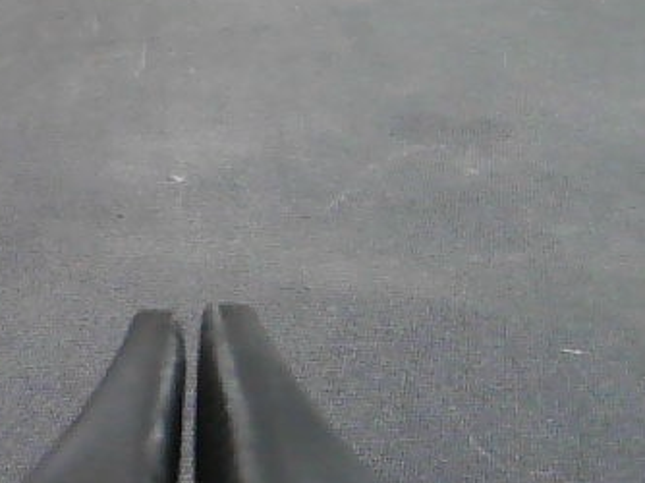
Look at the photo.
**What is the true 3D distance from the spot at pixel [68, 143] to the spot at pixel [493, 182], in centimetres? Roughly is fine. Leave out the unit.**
23

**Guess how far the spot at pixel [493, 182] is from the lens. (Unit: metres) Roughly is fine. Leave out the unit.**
0.51

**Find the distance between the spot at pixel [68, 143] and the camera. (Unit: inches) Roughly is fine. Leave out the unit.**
21

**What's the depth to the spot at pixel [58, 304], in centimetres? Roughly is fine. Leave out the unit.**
40

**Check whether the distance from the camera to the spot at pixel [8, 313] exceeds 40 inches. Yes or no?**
No

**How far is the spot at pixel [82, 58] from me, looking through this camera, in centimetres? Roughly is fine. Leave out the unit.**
64

